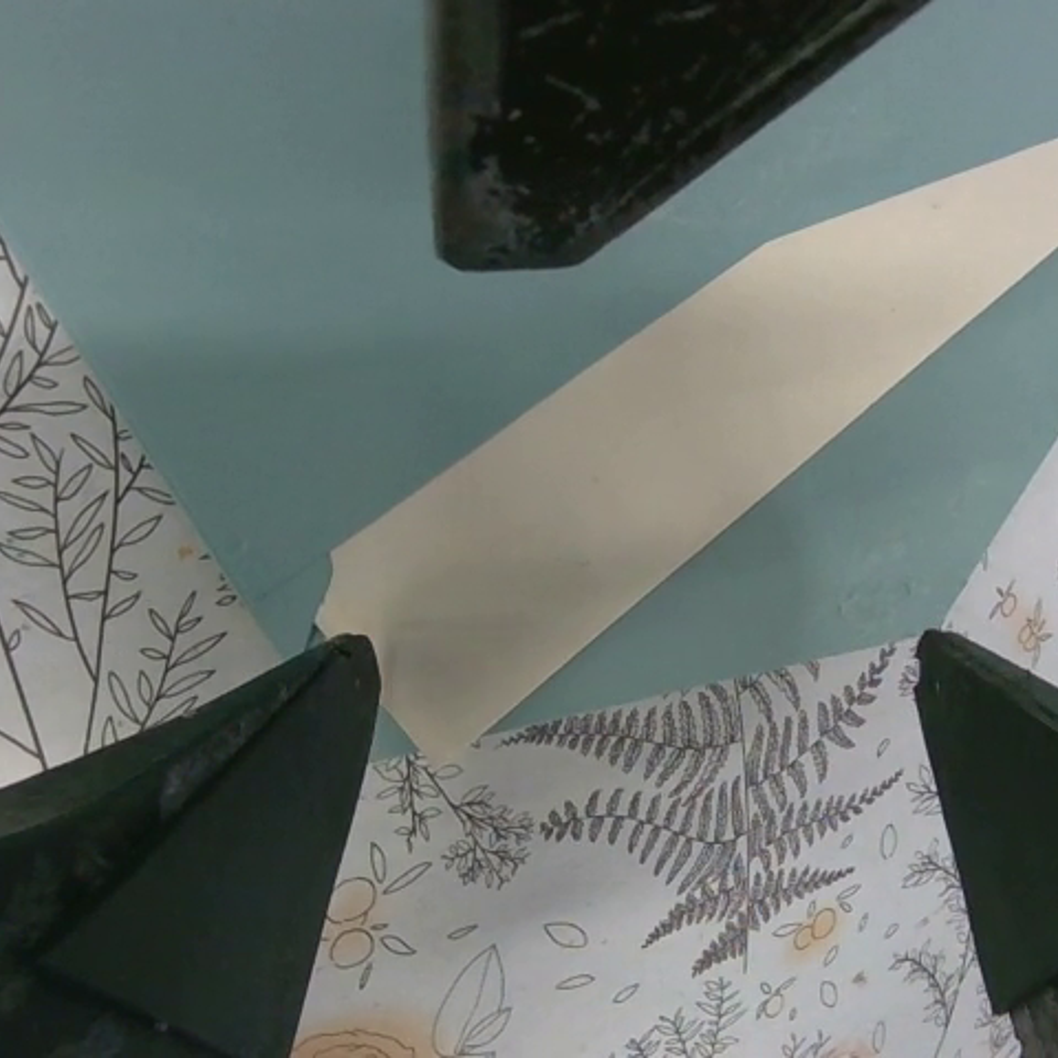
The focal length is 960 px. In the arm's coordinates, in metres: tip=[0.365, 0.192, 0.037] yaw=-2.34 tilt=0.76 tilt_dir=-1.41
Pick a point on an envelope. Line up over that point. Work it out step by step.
Envelope: at (402, 413)
Going straight down, the gripper lands at: (554, 592)
Error right in the picture: about -0.026 m
Error up in the picture: about 0.036 m
Picture right, in the arm's axes = (cos(yaw), sin(yaw)) = (cos(-2.34), sin(-2.34)) = (-0.696, -0.718)
Picture up, in the arm's axes = (-sin(yaw), cos(yaw)) = (0.718, -0.696)
Move = error right * picture right + error up * picture up = -0.026 * (-0.696, -0.718) + 0.036 * (0.718, -0.696) = (0.044, -0.006) m
New position = tip + move = (0.365, 0.192) + (0.044, -0.006) = (0.409, 0.186) m
Distance to move = sqrt(0.044^2 + (-0.006)^2) = 0.044 m
Lined up before the move (within 0.02 m)? 0.044 >= 0.02, so no
